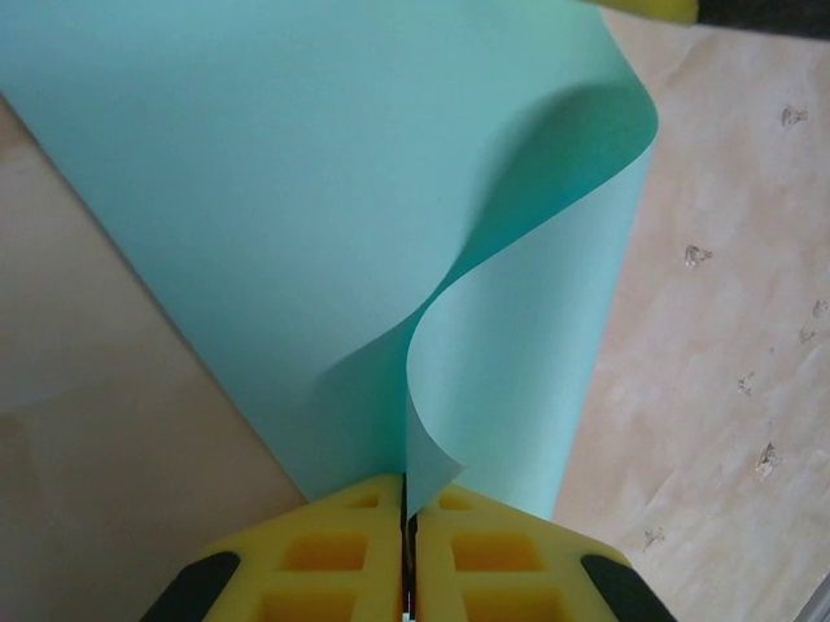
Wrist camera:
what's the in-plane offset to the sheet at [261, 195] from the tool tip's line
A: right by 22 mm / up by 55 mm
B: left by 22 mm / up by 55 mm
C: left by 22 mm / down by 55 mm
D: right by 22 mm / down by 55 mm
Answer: B
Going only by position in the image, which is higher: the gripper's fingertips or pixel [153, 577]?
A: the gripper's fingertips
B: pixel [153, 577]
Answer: A
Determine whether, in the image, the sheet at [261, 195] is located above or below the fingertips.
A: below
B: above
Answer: B
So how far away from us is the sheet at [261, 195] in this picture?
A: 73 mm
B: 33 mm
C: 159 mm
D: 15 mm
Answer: A
